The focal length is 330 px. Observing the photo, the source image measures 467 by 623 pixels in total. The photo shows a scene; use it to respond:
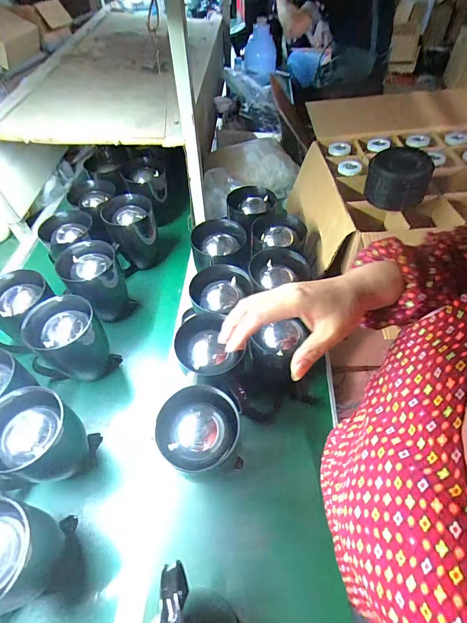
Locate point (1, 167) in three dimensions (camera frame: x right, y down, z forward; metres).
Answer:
(-0.636, -0.395, 0.907)

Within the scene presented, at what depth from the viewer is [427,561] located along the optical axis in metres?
0.206

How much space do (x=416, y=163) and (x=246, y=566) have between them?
801mm

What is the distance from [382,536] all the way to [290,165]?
44.14 inches

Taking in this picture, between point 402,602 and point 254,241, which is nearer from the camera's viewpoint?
point 402,602

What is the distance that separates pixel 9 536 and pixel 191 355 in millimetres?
351

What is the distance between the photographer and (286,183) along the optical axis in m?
1.129

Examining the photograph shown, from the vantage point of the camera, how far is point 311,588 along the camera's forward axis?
509 millimetres

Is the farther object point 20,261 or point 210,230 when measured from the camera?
point 20,261

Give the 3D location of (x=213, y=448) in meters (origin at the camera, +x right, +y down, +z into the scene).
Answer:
(-0.030, 0.207, 0.502)

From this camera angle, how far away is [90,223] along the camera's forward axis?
83.7cm

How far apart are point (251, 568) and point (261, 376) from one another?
30.4 centimetres

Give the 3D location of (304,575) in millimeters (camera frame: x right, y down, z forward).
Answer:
(111, 413, 518)

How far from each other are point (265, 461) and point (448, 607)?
1.509 ft

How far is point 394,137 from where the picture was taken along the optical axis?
3.054ft

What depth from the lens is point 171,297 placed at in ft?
3.066

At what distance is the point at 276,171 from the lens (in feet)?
3.611

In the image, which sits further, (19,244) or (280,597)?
(19,244)

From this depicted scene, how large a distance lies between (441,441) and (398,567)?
0.291 ft

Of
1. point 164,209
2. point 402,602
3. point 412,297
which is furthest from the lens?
point 164,209

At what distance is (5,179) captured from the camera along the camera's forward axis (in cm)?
92.5

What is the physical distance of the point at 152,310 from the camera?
0.910m

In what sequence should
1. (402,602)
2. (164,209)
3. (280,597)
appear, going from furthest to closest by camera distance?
1. (164,209)
2. (280,597)
3. (402,602)
